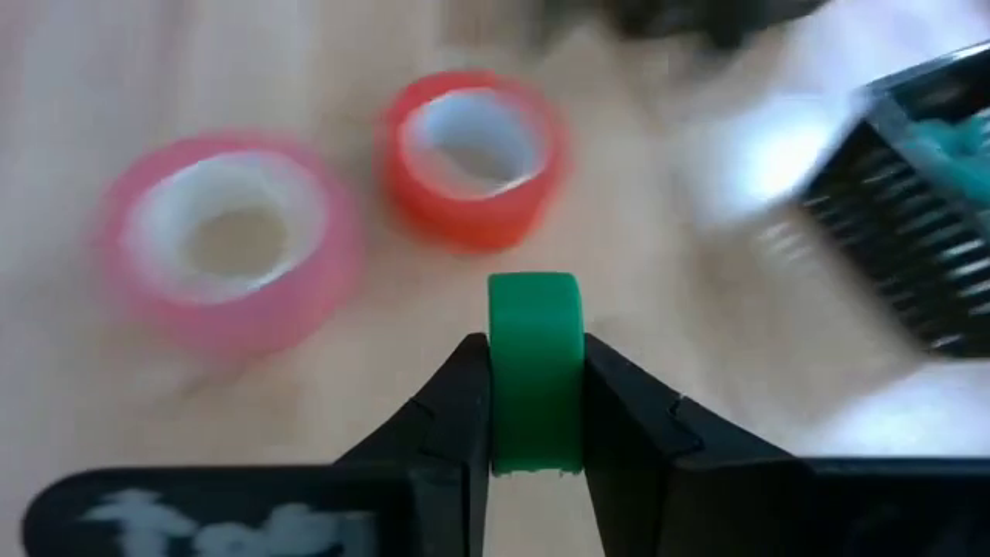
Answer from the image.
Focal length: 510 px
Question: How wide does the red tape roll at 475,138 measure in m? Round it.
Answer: 0.06

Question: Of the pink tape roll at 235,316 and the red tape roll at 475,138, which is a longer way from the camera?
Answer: red tape roll

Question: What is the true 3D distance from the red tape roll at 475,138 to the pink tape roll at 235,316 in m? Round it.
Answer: 0.11

